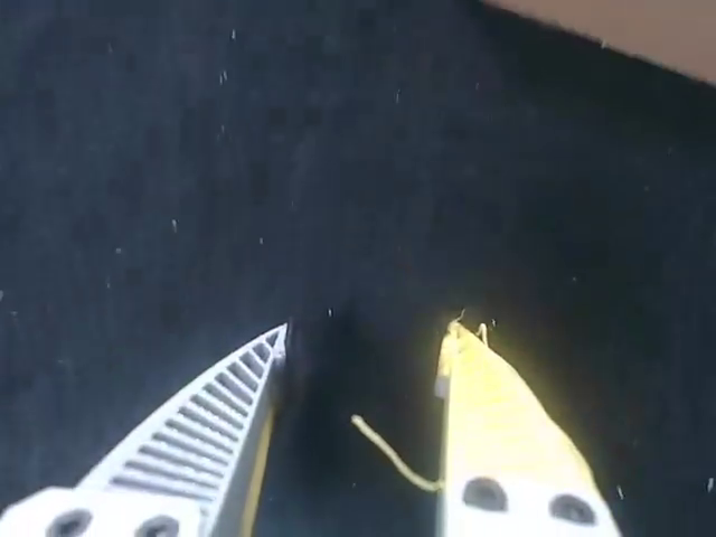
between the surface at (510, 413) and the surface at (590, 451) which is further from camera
the surface at (590, 451)
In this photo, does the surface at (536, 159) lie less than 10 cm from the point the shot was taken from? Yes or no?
no
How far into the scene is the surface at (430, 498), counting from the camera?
12.8 cm
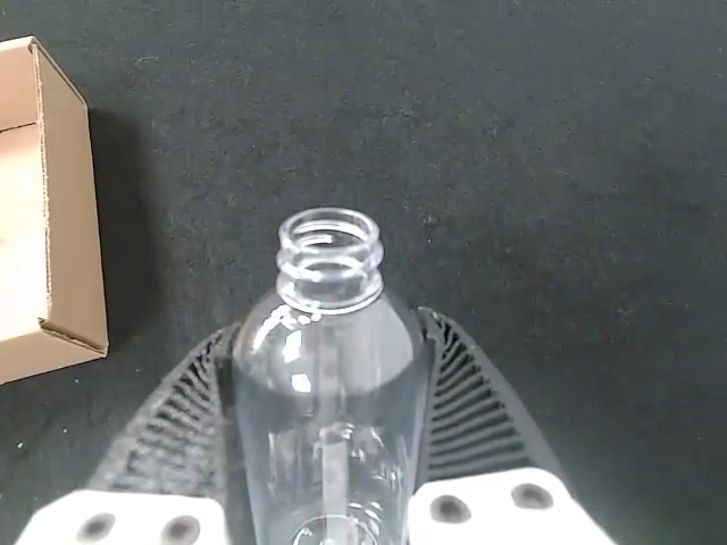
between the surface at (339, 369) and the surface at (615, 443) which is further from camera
the surface at (615, 443)
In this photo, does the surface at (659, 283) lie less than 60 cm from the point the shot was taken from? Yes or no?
yes
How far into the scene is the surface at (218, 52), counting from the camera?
30.0 cm
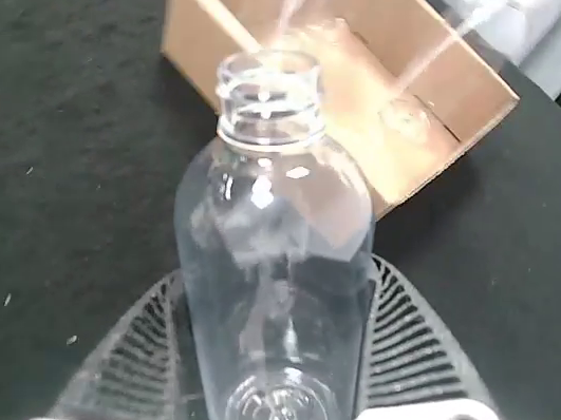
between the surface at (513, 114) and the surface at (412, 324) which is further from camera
the surface at (513, 114)
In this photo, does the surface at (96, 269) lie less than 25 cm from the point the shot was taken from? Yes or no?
yes
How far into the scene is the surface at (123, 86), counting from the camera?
24.9 cm
